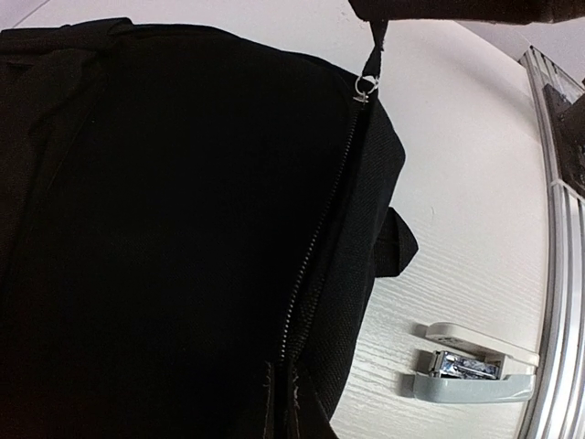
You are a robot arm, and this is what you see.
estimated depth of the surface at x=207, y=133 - 190mm
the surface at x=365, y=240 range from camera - 142mm
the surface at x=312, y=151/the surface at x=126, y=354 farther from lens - The surface at x=312, y=151
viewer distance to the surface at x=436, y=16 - 106mm
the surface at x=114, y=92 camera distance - 192mm
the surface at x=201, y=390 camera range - 136mm
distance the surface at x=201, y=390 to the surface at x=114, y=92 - 203mm
